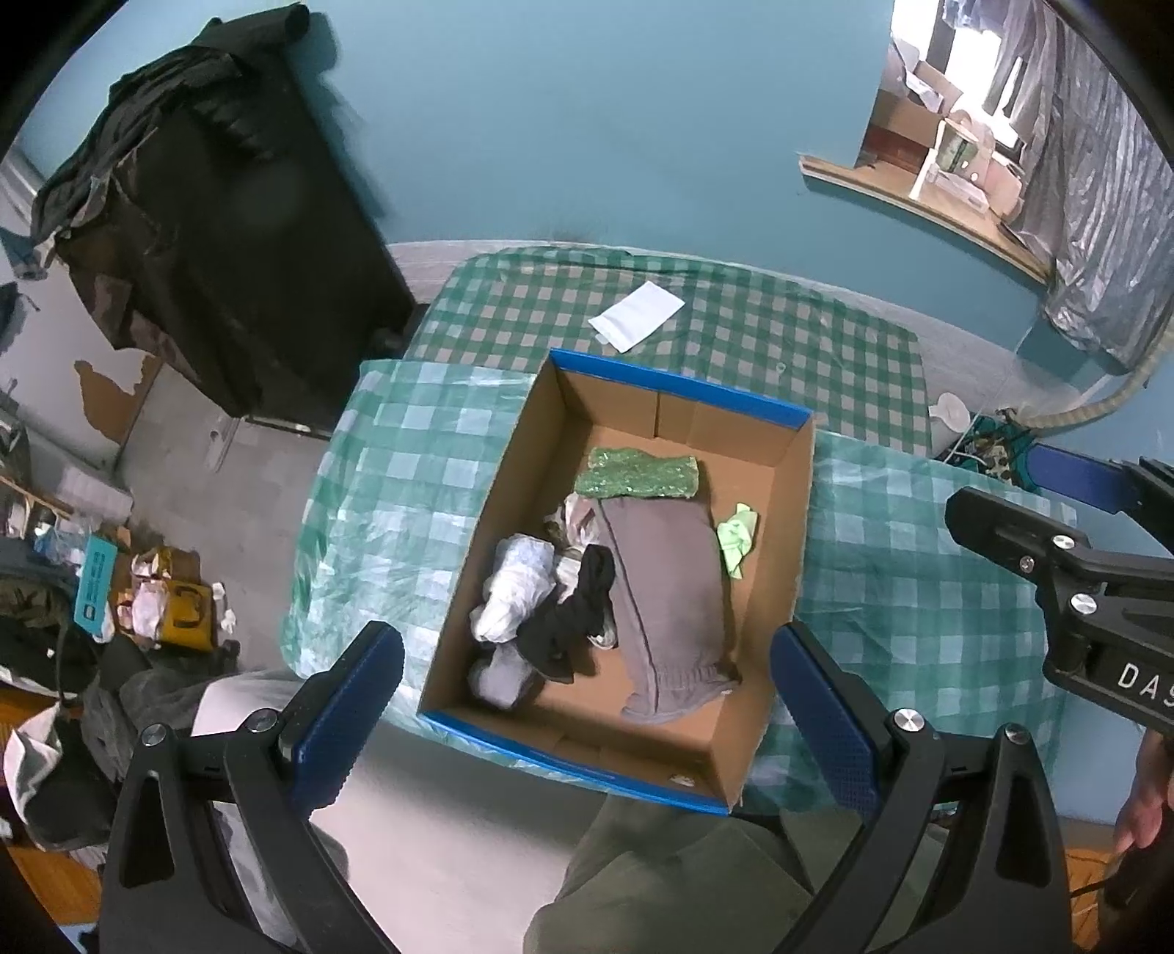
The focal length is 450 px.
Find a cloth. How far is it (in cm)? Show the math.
Pixel: (666, 597)
Endpoints: (615, 613), (722, 599)
Apparent span = sqrt((722 - 615)^2 + (613 - 599)^2) = 108 px
Actual span ≈ 8.6 cm
Depth = focal length * actual span / apparent span = 450 * 8.6 / 108 = 35.8 cm
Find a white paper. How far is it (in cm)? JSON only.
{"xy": [650, 306], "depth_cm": 90.8}
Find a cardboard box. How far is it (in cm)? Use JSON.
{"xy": [752, 442], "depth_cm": 38.7}
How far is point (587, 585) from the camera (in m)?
0.343
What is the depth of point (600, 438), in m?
0.446
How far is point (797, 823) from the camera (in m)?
0.290
